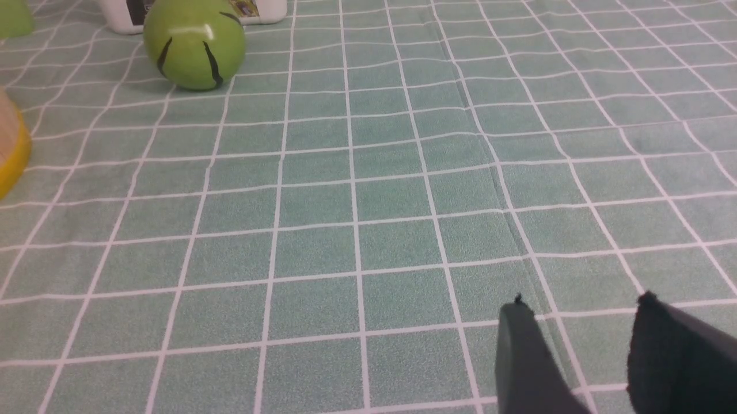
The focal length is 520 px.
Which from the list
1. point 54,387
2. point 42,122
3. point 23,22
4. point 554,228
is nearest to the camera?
point 54,387

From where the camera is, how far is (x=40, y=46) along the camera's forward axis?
1.478 feet

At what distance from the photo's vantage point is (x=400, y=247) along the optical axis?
10.17 inches

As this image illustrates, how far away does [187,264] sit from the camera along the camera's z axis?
0.836 ft

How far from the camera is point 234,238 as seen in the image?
0.875ft

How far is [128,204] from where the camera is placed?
0.290 m

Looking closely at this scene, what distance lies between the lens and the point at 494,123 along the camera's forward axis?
33.6 centimetres

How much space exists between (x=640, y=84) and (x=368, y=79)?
191 millimetres

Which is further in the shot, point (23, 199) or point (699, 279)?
point (23, 199)

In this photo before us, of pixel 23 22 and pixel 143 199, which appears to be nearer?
pixel 143 199

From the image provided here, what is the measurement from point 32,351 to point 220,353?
8.2 cm

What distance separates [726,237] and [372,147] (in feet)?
0.632

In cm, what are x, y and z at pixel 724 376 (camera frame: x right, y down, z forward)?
(6.1, 2.9, 8.9)

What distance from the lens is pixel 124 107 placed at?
0.369m

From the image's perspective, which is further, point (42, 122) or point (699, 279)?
point (42, 122)

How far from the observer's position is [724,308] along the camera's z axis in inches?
8.96

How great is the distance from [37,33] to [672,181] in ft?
1.717

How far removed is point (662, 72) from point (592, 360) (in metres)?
0.262

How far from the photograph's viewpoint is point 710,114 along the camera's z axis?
337 millimetres

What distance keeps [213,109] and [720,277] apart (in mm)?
312

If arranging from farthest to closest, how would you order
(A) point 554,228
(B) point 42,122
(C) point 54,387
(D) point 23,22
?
1. (D) point 23,22
2. (B) point 42,122
3. (A) point 554,228
4. (C) point 54,387

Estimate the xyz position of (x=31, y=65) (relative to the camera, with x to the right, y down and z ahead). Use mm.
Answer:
(-275, -118, 426)

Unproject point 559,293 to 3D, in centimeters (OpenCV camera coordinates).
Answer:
(8.6, 3.7, 23.5)
